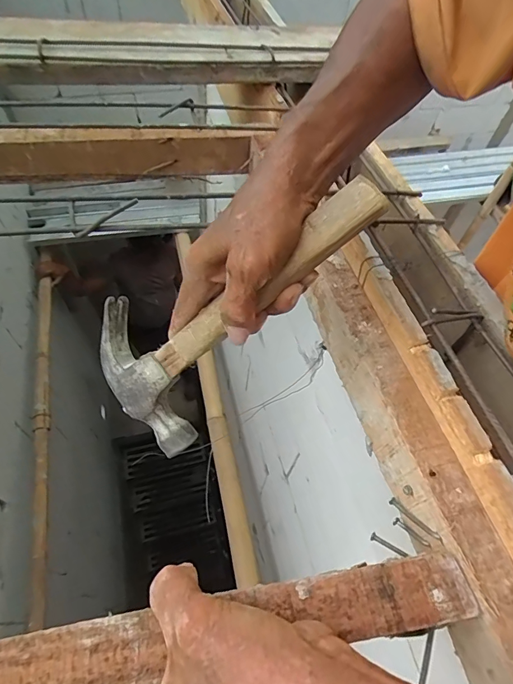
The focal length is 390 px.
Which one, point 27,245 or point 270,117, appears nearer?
point 270,117

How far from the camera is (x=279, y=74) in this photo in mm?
578

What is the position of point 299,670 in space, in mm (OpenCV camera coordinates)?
(19, 149, 176)

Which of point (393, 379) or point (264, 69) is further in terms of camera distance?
point (264, 69)

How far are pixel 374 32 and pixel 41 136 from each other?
41.2cm

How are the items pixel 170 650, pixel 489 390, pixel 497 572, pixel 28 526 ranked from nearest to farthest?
pixel 170 650
pixel 497 572
pixel 489 390
pixel 28 526

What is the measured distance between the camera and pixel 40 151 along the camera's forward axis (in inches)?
19.74

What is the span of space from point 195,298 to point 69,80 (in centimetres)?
44.2

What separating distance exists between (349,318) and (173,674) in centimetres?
28.2

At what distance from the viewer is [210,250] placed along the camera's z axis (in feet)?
0.844

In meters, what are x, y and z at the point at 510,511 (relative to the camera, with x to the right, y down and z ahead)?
(0.163, 0.109, 0.250)

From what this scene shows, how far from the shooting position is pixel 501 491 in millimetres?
257

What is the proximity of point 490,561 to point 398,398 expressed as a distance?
4.75 inches

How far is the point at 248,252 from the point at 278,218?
0.094 feet

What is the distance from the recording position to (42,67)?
0.516 meters

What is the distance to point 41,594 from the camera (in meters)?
1.200

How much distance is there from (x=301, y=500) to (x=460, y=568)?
0.668 meters

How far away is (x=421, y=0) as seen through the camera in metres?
0.266

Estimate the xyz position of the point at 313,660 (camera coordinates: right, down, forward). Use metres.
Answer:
(0.026, 0.148, 0.181)

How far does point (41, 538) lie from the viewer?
127.7cm

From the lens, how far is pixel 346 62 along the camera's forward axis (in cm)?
28.2

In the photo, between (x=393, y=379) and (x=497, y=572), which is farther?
(x=393, y=379)

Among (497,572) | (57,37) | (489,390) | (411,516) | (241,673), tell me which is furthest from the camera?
(57,37)
